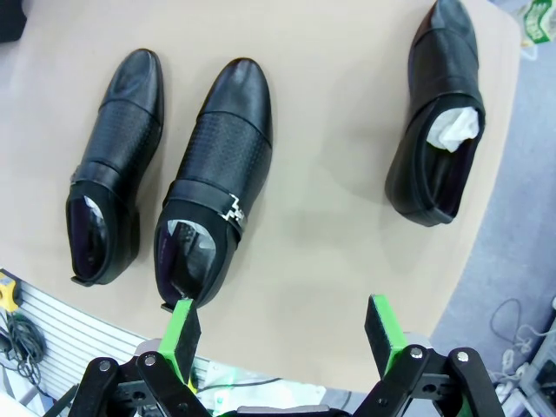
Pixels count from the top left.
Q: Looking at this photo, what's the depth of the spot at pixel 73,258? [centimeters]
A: About 30.1 centimeters.
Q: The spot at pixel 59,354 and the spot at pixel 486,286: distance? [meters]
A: ~1.723 meters
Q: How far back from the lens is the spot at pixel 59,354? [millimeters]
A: That's 614 millimeters.
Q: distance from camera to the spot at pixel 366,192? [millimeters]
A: Depth: 354 millimeters.
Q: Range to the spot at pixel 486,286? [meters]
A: I'd estimate 1.290 meters.
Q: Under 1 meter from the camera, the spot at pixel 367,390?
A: yes
